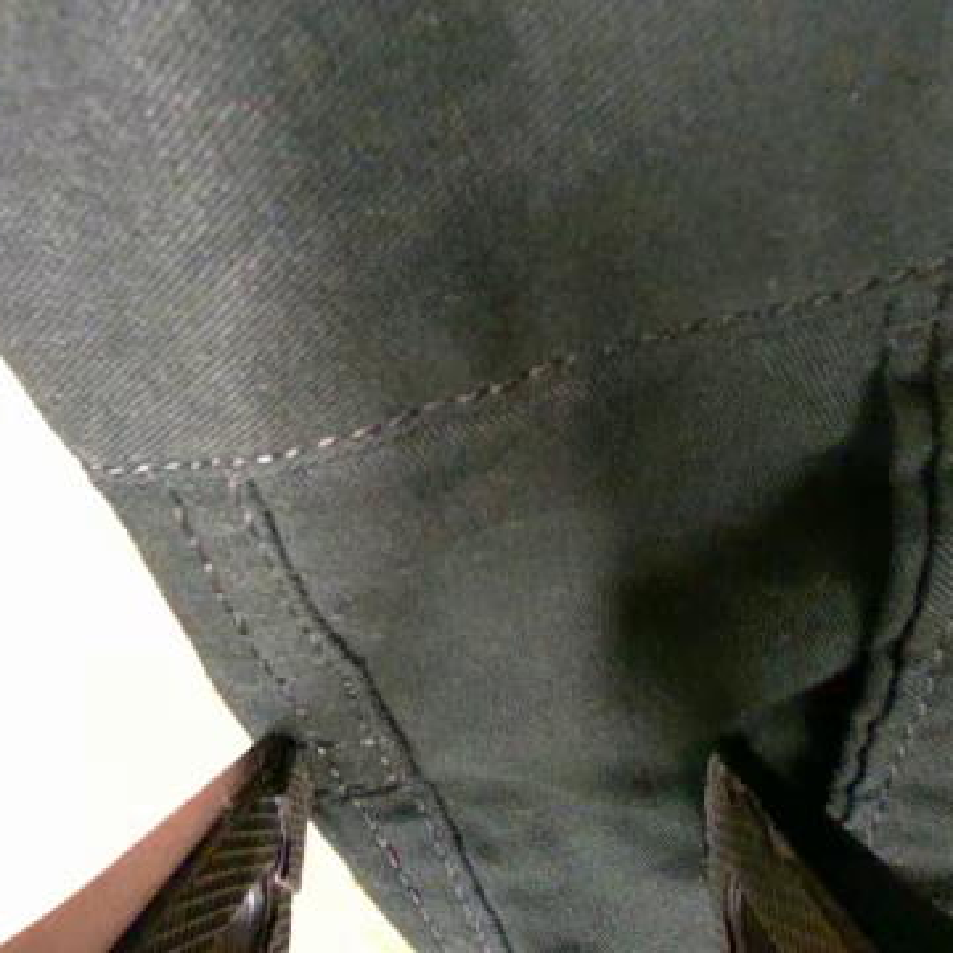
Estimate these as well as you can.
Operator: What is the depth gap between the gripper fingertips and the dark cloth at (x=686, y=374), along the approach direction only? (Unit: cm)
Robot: 0.5
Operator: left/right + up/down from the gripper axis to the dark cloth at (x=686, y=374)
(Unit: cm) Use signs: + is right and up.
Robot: 1.7, 4.6
